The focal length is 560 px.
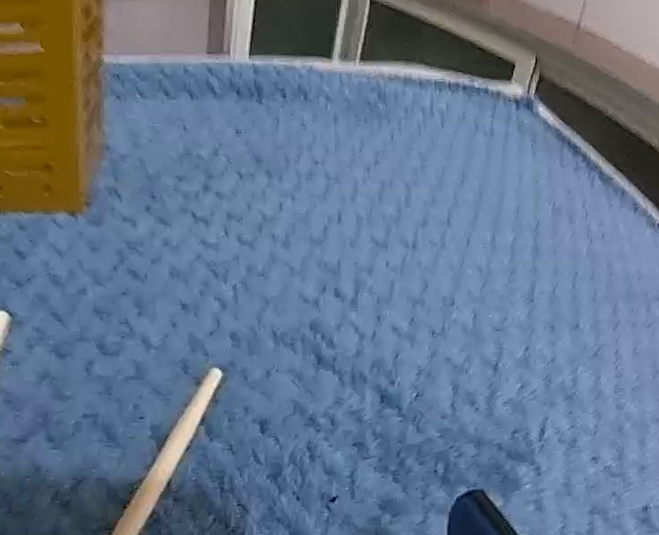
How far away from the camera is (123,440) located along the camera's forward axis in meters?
0.142

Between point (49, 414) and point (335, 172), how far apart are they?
196 millimetres

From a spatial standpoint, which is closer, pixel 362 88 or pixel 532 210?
pixel 532 210

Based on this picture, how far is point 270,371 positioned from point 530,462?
3.72 inches

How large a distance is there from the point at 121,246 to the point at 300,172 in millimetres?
109

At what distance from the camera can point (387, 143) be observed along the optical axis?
0.338 metres

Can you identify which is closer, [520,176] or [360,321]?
[360,321]

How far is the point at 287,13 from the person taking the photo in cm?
120.0

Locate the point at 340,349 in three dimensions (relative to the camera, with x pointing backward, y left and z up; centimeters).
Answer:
(-19.2, -0.4, -2.8)

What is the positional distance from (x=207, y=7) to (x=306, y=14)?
0.232m

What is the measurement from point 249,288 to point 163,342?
0.042m

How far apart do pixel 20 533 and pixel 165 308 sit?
9.4 cm

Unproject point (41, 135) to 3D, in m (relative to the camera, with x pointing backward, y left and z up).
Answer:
(-0.196, 0.112, 0.056)

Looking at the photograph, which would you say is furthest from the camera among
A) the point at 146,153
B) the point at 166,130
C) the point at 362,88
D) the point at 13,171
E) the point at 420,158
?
the point at 362,88

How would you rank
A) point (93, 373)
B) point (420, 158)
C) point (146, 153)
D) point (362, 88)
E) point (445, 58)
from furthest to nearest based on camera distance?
point (445, 58), point (362, 88), point (420, 158), point (146, 153), point (93, 373)

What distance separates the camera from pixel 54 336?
0.165 meters

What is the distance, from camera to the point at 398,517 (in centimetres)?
14.5

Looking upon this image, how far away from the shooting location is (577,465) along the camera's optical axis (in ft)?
0.578

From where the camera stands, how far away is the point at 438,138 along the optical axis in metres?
0.364

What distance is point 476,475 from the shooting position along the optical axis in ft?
0.536

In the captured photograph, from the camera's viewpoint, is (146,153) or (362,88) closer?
(146,153)

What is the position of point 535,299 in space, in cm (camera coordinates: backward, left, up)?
(-24.6, -9.7, -1.2)

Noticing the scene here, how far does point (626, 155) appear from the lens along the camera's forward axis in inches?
32.66
